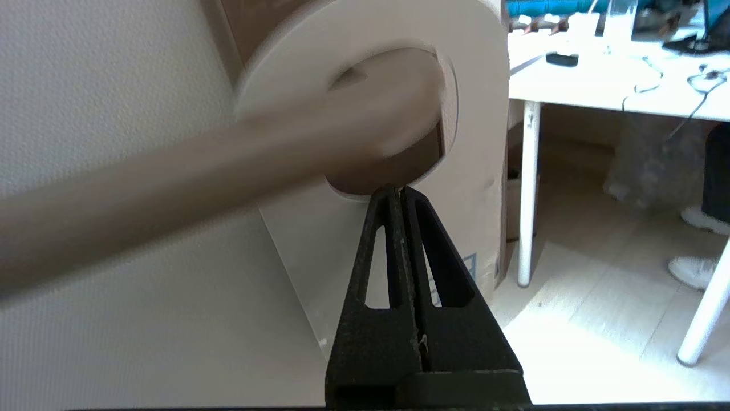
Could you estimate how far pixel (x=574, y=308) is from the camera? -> The depth is 122.4 cm.
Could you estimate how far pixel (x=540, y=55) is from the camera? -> The depth is 105.0 cm.
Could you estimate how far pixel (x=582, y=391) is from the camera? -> The depth is 100.8 cm.
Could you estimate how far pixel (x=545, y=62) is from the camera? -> The depth is 102.2 cm.
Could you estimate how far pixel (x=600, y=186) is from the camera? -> The depth is 170.5 cm.
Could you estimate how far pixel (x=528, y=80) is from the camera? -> The depth is 92.7 cm.
